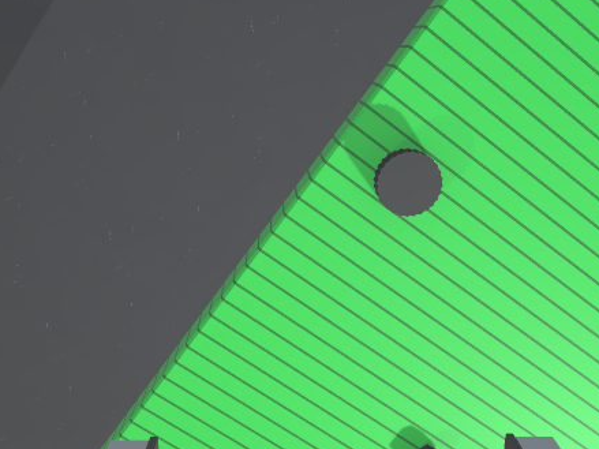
Report the depth value at the surface at 3,108. (Unit: cm) Roughly is fine. Answer: Somewhere near 99 cm.
Report the depth value at the cap @ 408,182. (Unit: cm) Roughly is fine. Answer: Somewhere near 39 cm.
Report the depth value at the surface at 127,208. (Unit: cm) Roughly is fine. Answer: Somewhere near 104 cm.
Report the depth value at the surface at 52,228. (Unit: cm) Roughly is fine. Answer: Somewhere near 104 cm.
